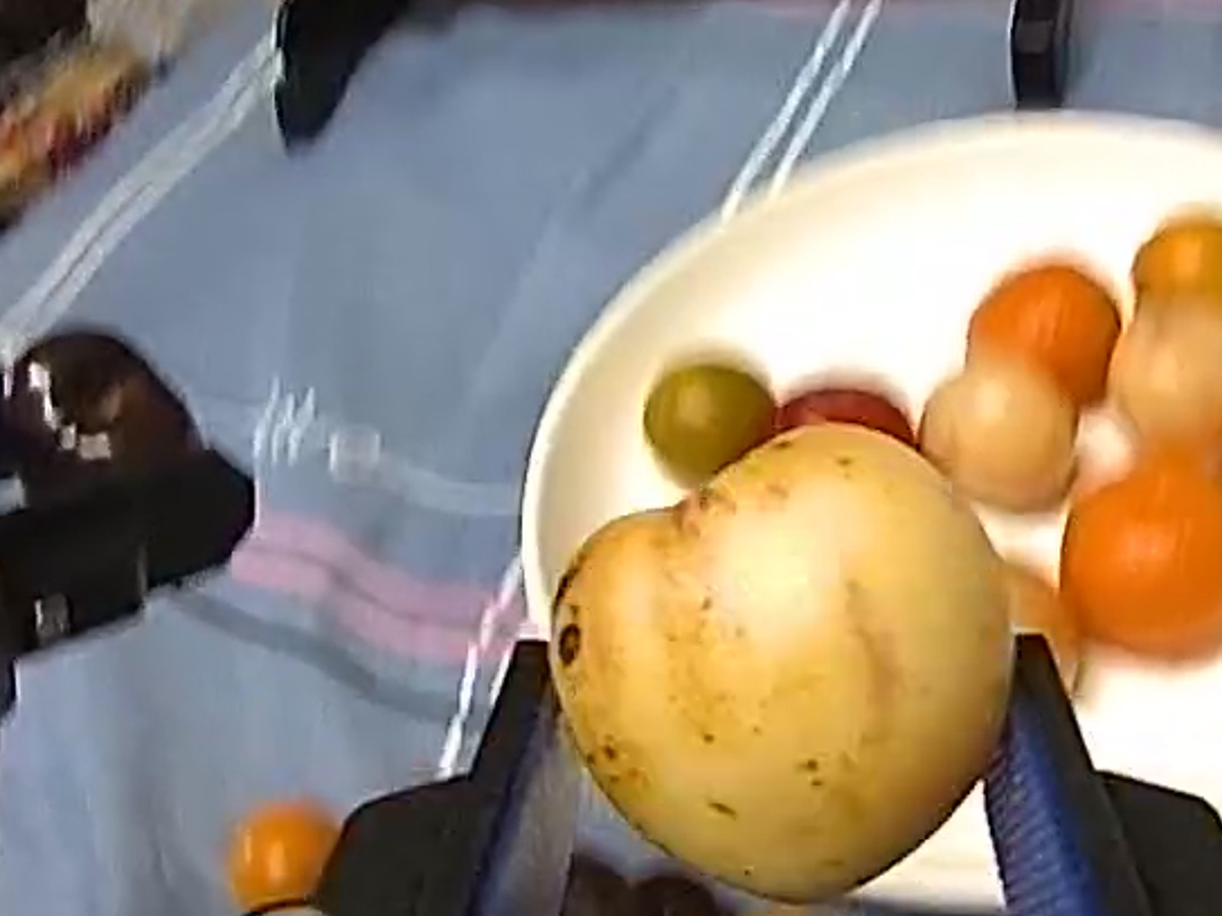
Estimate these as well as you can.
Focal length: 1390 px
Which way does the round tan-yellow fruit near (777, 662) need to move relative to the camera to reach the plate near (851, 275), farther or closer?
Answer:
Farther.
Is the round tan-yellow fruit near (777, 662) more than 3 inches wide? (Y/N)
Answer:
N.
Picture-wise, does getting the round tan-yellow fruit near (777, 662) to the plate near (851, 275) require moving it down or up?
Answer:
Up.
Should the plate near (851, 275) be moved right or left so that it lands in the horizontal middle of the photo?
Answer:
Left.
